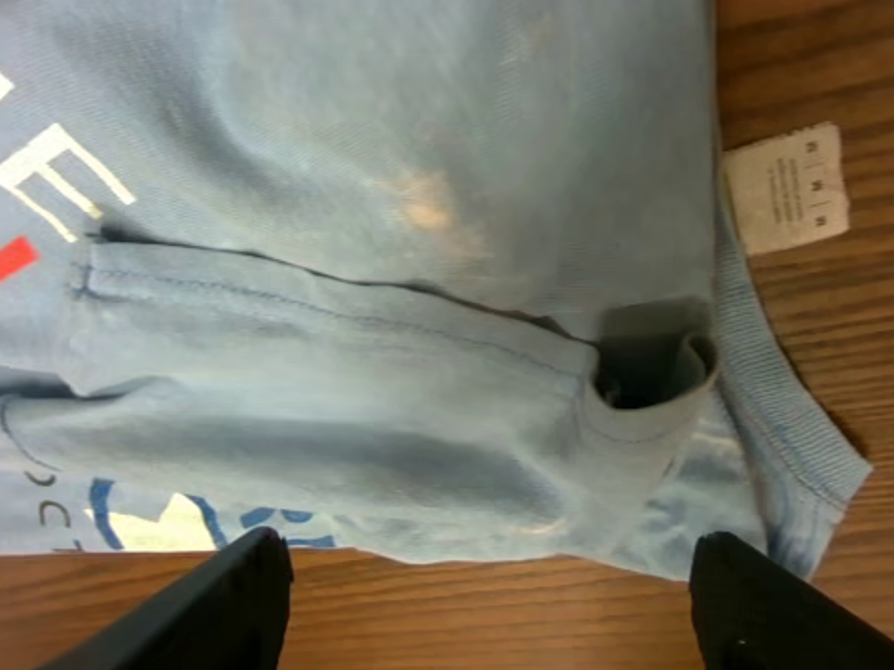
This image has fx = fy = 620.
How far do I shift left or right to line up with the small white label at pixel (783, 171)? No need to be exact. Say it as you would aloud.
six centimetres to the right
Before approaching the cloth at pixel (319, 282), how far must I move horizontally and vertically to be lined up? No need to be exact. Say it as you would aloud.
four centimetres to the left, two centimetres up
Figure out if the end effector must move up or down in its own image frame to point at the small white label at pixel (783, 171).
up
How much approach distance remains between the fingertips and the small white label at pixel (783, 171)? No need to be exact. Say it as you would aloud.
seven centimetres
